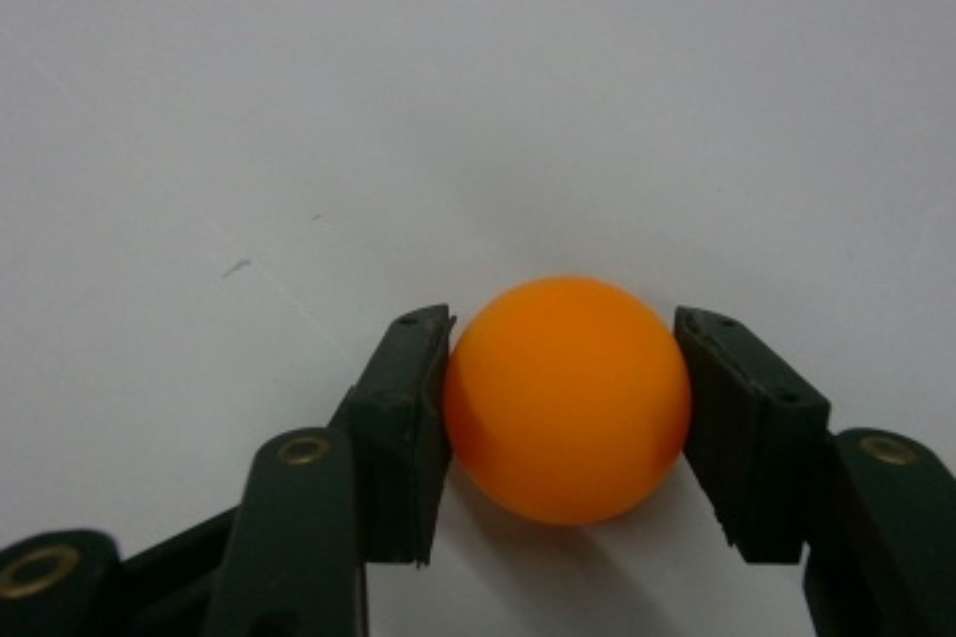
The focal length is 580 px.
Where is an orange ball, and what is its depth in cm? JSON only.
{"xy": [566, 388], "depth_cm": 7.0}
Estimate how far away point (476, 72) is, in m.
0.142
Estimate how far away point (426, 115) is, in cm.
13.7
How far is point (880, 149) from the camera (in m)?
0.144
